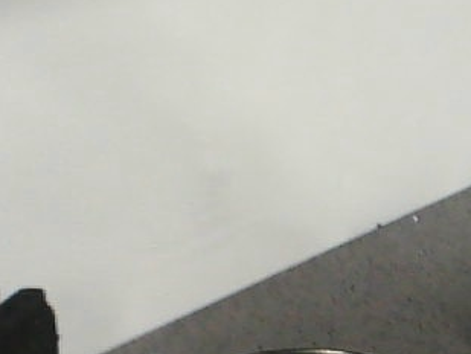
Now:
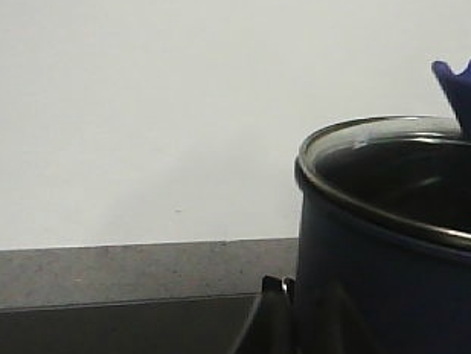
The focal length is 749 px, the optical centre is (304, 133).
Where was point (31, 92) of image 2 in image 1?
out of view
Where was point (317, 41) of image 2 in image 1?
[48, 127]
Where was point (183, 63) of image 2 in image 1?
out of view
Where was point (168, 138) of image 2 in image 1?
out of view
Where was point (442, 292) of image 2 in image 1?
out of view
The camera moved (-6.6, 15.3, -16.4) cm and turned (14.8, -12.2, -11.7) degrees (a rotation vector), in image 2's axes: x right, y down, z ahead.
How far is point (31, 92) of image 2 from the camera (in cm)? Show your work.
In image 1: out of view, so can't triangulate
Depth by eye ≈ 51.7 cm
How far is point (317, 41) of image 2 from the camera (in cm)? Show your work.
In image 1: (48, 127)
Lens distortion: small
With the camera's turn undone = (48, 127) rotated by (-14.8, 12.2, 11.7) degrees = (199, 284)
Parallax in y = 284 − 41 = 243 px
Pixels from centre = 284 − 133 = 151 px
Depth = (focal length × move down − pixels from centre × move ahead) / parallax = (749 × 15.3 − 151 × (-16.4)) / 243 = (11459.7 − (-2476.4)) / 243 = 13936.1 / 243 = 57.4 cm
